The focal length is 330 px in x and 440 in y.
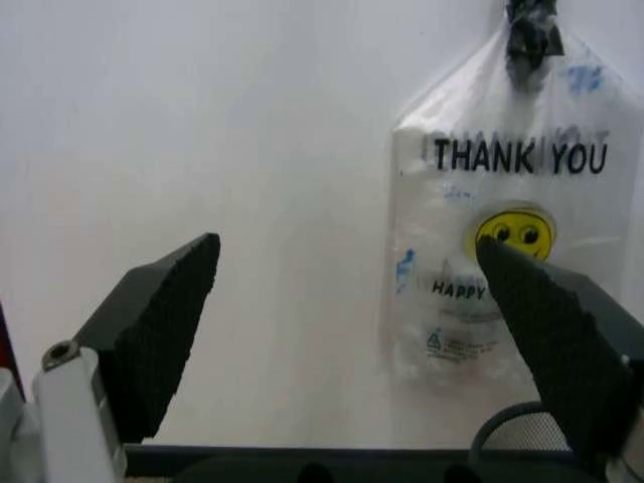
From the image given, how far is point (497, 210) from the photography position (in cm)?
43.4

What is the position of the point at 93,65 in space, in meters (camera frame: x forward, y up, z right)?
(0.446, 0.183, -0.311)

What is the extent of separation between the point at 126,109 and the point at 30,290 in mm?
289

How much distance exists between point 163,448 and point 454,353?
0.511m

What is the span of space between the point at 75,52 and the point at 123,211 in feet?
0.559

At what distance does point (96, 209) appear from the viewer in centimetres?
49.2

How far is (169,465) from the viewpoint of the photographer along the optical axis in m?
0.586

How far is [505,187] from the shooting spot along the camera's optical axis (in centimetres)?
43.1

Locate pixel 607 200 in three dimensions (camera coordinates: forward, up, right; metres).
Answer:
(0.443, 0.044, 0.394)

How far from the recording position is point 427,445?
0.561 metres

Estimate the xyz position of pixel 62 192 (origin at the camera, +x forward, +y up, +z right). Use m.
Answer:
(0.487, 0.058, -0.385)

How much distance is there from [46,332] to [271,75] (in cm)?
49.4

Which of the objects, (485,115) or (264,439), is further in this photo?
(264,439)

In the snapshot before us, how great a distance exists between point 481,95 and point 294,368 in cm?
40.6

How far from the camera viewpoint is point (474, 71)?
0.415 m

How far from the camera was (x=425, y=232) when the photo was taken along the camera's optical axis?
0.451 m

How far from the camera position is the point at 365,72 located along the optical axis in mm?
436

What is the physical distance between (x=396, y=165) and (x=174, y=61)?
1.050 ft

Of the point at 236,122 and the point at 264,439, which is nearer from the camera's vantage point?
the point at 236,122

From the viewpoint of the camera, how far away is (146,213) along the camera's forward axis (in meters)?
0.490
